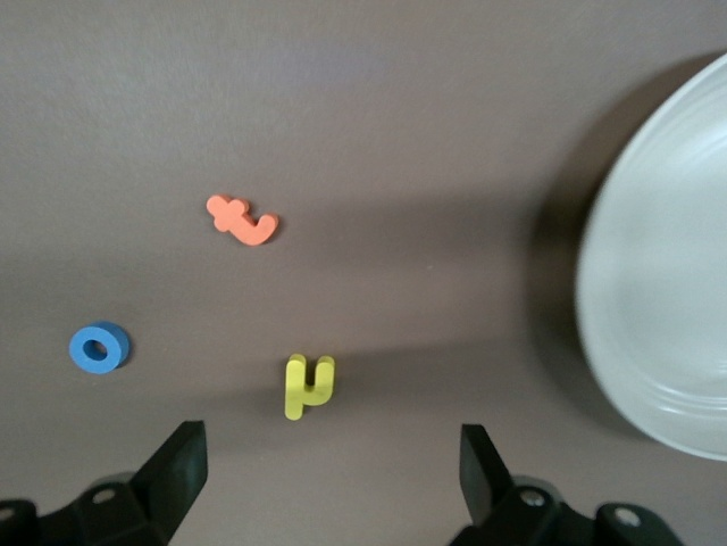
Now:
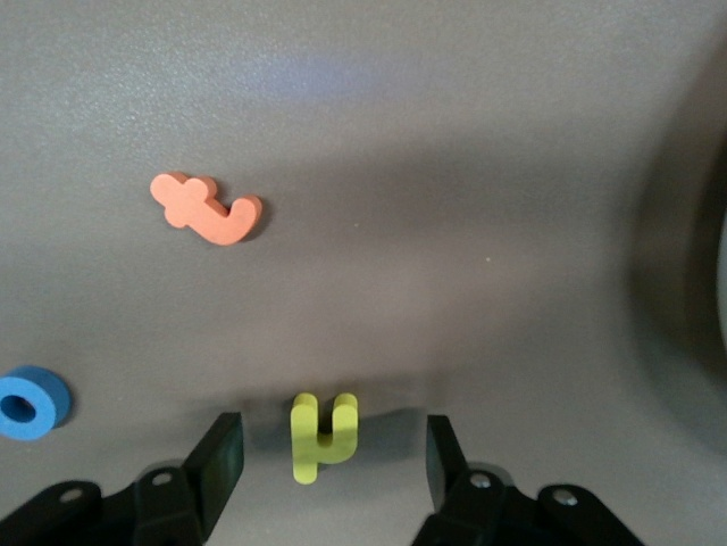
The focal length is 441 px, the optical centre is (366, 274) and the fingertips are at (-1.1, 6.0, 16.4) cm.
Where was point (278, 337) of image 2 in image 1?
[282, 312]
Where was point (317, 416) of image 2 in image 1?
[305, 370]
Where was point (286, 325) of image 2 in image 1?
[288, 304]
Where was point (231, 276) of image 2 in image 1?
[253, 267]
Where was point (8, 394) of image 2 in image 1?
[90, 338]
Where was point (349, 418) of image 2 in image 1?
[327, 373]
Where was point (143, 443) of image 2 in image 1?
[178, 384]
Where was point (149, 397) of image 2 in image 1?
[186, 350]
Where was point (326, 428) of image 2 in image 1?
[310, 381]
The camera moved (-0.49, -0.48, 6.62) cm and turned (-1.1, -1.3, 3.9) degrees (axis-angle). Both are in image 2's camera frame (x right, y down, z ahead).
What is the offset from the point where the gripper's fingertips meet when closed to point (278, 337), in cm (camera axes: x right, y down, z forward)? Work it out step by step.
In image 1: (282, 312)
Lens distortion: small
Without the rotation = (282, 312) rotated by (1.1, 1.3, -3.9) degrees = (295, 309)
Shift in y = 309 − 337 = -28 px
Pixels from centre = 309 − 274 = 35 px
Depth = (focal length × move down − pixels from centre × move ahead) ÷ shift = (441 × (-0.48) − 35 × 6.62) ÷ (-28) = (-211.68 − 231.7) ÷ (-28) = -443.38 ÷ (-28) = 15.8 cm
Right of the camera = (x − centre x) × depth ÷ focal length = (278 − 366) × 15.8 ÷ 441 = -3.2 cm
Down from the camera = (y − centre y) × depth ÷ focal length = (337 − 274) × 15.8 ÷ 441 = 2.3 cm
Offset = (right, down, depth) − fingertips = (-3.2, 2.3, 15.8) − (-1.1, 6.0, 16.4) = (-2.1, -3.7, -0.6) cm
If I closed now, would that point be between the fingertips? no
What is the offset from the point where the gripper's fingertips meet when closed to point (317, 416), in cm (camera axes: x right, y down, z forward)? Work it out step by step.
In image 1: (305, 370)
Lens distortion: small
Without the rotation = (305, 370) rotated by (1.1, 1.3, -3.9) degrees = (322, 364)
Shift in y = 364 − 416 = -52 px
Pixels from centre = 364 − 274 = 90 px
Depth = (focal length × move down − pixels from centre × move ahead) ÷ shift = (441 × (-0.48) − 90 × 6.62) ÷ (-52) = (-211.68 − 595.8) ÷ (-52) = -807.48 ÷ (-52) = 15.5 cm
Right of the camera = (x − centre x) × depth ÷ focal length = (317 − 366) × 15.5 ÷ 441 = -1.7 cm
Down from the camera = (y − centre y) × depth ÷ focal length = (416 − 274) × 15.5 ÷ 441 = 5.0 cm
Offset = (right, down, depth) − fingertips = (-1.7, 5.0, 15.5) − (-1.1, 6.0, 16.4) = (-0.6, -1.0, -0.9) cm
If I closed now, would that point be between the fingertips? maybe
